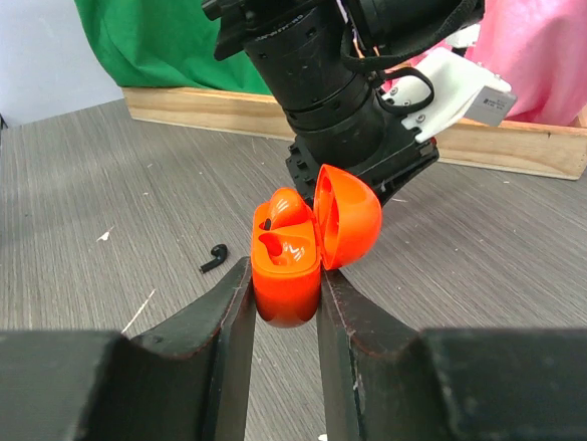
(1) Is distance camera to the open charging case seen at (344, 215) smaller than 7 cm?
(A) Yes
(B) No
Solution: B
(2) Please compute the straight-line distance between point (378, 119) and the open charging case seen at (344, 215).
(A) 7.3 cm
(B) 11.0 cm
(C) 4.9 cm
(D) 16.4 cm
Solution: D
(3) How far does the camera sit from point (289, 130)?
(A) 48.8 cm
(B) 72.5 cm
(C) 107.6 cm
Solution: A
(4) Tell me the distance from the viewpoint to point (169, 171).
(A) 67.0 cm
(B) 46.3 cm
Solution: B
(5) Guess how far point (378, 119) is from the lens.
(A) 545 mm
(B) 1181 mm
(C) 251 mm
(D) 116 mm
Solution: C
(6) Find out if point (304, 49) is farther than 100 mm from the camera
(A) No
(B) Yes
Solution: B
